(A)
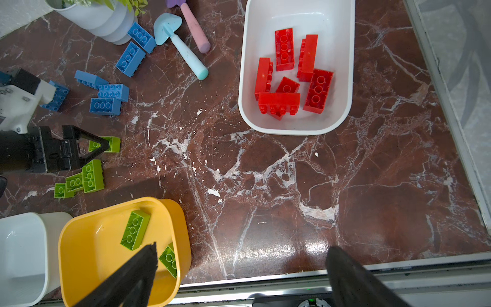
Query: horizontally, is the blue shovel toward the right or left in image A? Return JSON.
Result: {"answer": "left"}
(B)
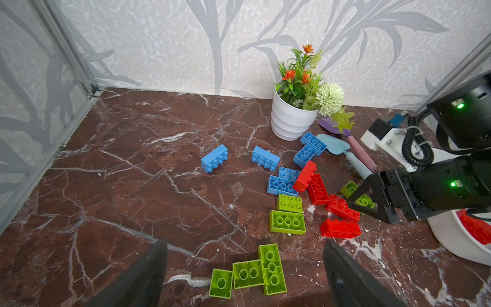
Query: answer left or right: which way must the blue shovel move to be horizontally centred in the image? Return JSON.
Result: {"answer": "left"}
